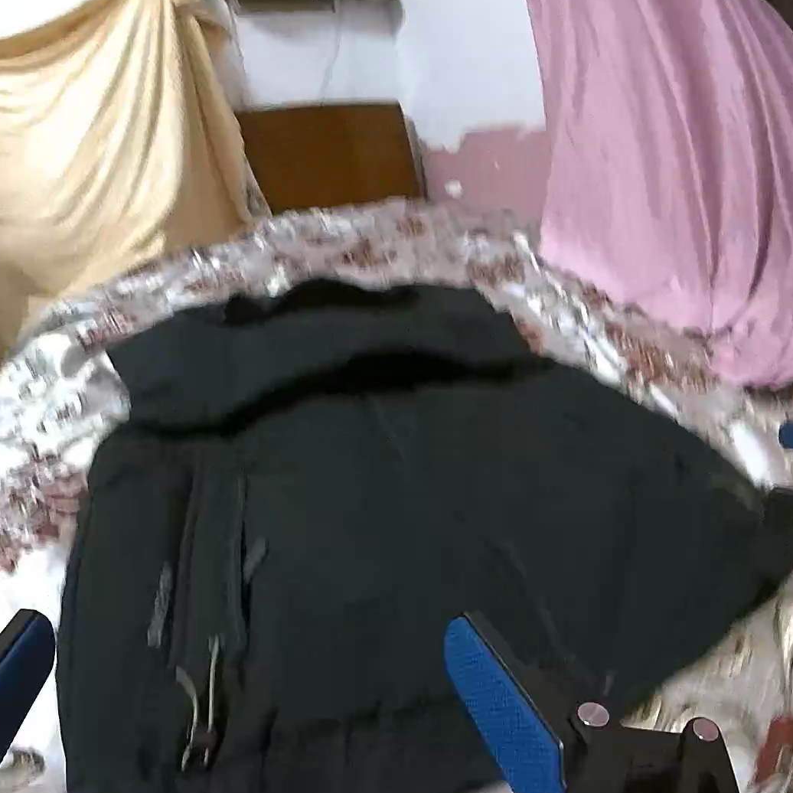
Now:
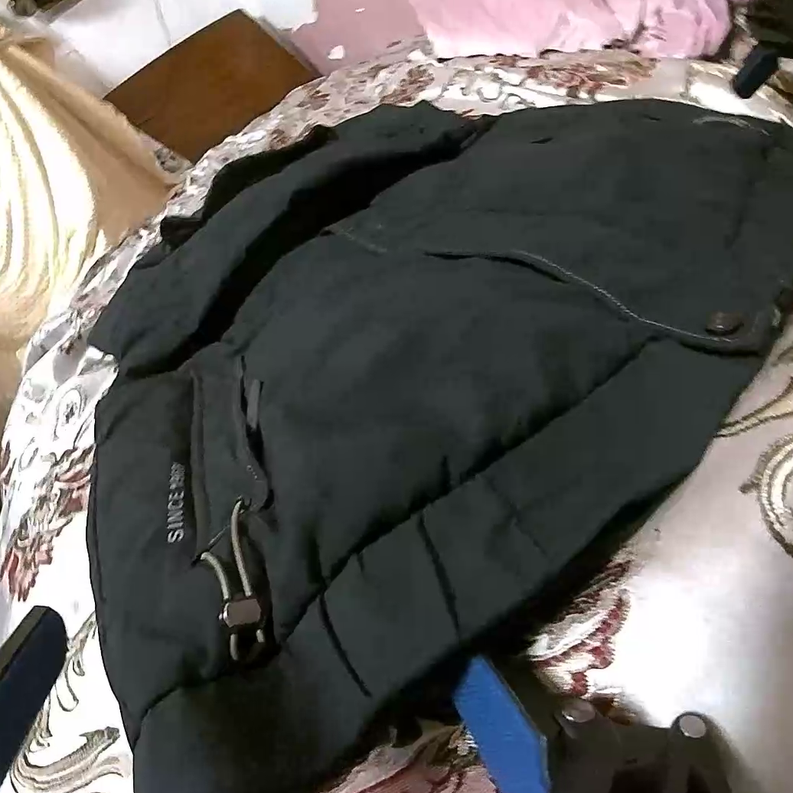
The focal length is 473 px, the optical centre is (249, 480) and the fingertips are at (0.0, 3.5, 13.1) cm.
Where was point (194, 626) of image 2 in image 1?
[156, 725]
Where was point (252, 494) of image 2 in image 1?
[231, 643]
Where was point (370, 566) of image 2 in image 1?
[306, 753]
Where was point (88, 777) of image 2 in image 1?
out of view
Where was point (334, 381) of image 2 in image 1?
[325, 591]
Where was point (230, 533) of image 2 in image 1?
[208, 668]
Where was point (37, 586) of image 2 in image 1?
out of view
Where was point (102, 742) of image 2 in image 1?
[30, 766]
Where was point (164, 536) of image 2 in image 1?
[145, 631]
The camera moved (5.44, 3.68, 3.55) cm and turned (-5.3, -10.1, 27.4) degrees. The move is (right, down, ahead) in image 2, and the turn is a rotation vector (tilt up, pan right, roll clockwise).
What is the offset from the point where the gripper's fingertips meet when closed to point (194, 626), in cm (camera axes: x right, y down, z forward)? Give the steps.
Same point in image 1: (156, 725)
Lens distortion: large, but it mostly cancels out here
Corrected for the turn = (156, 725) rotated by (5.3, 10.1, -27.4) degrees = (347, 669)
Parallax in x = 347 - 194 = 153 px
Pixels from centre = 347 - 249 = 98 px
Depth = (focal length × move right - pixels from centre × move ahead) / parallax = (473 × 5.44 - 98 × 3.55) / 153 = (2573.12 - 347.9) / 153 = 2225.22 / 153 = 14.5 cm
Right of the camera ≈ -1.7 cm
Down from the camera ≈ 4.7 cm
Offset = (right, down, depth) - fingertips = (-1.7, 4.7, 14.5) - (0.0, 3.5, 13.1) = (-1.7, 1.2, 1.4) cm
If I closed now, would that point be between the fingertips? maybe
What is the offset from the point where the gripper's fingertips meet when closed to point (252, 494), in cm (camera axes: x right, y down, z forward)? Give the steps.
Same point in image 1: (231, 643)
Lens distortion: small
Corrected for the turn = (231, 643) rotated by (5.3, 10.1, -27.4) degrees = (378, 570)
Parallax in x = 378 - 252 = 126 px
Pixels from centre = 378 - 249 = 129 px
Depth = (focal length × move right - pixels from centre × move ahead) / parallax = (473 × 5.44 - 129 × 3.55) / 126 = (2573.12 - 457.95) / 126 = 2115.17 / 126 = 16.8 cm
Right of the camera = (x - centre x) × depth / focal length = (252 - 249) × 16.8 / 473 = 0.1 cm
Down from the camera = (y - centre y) × depth / focal length = (494 - 480) × 16.8 / 473 = 0.5 cm
Offset = (right, down, depth) - fingertips = (0.1, 0.5, 16.8) - (0.0, 3.5, 13.1) = (0.1, -3.0, 3.7) cm
If I closed now, would that point be between the fingertips? no
